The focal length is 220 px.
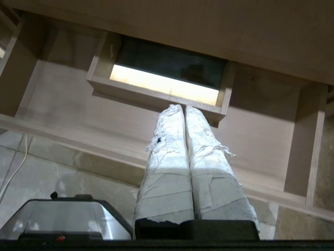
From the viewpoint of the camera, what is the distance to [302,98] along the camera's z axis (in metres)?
0.762

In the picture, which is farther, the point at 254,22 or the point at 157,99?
the point at 157,99

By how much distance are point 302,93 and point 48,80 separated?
0.863 meters

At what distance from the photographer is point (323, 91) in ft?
2.204

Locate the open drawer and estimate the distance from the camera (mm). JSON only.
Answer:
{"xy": [72, 105], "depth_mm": 752}

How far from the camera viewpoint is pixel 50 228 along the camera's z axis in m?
0.693

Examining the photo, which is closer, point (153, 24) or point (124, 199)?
point (153, 24)

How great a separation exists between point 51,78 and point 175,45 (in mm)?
455

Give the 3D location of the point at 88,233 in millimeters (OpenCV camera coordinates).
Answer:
(-242, 335, 690)

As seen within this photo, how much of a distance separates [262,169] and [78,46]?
75.2cm

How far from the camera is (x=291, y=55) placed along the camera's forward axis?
51.7 centimetres

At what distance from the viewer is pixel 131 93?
667mm

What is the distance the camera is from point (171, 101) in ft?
2.118

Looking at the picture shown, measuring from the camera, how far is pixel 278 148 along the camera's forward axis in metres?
0.753

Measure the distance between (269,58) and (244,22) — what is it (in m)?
0.135

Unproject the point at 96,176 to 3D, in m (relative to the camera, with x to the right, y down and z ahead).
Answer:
(-0.297, 0.215, 0.943)

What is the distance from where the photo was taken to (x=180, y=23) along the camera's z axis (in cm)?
50.7

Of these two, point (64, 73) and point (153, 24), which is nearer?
point (153, 24)
